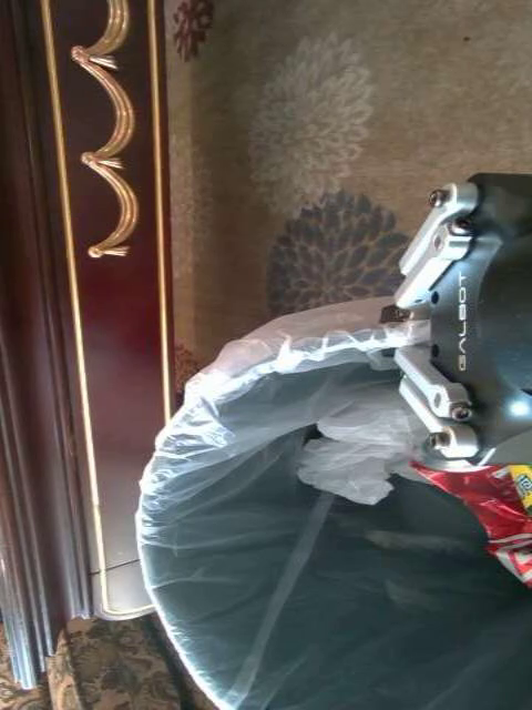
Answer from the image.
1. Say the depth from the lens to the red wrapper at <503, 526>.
9.4 inches
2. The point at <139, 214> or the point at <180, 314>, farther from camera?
The point at <180, 314>
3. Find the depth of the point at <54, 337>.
18.8 inches
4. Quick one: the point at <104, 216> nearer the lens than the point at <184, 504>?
No
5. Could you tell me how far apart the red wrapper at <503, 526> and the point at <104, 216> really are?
18.4 inches
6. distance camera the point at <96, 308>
19.3 inches
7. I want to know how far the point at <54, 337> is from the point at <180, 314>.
31.7 inches
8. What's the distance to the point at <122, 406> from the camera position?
21.0 inches
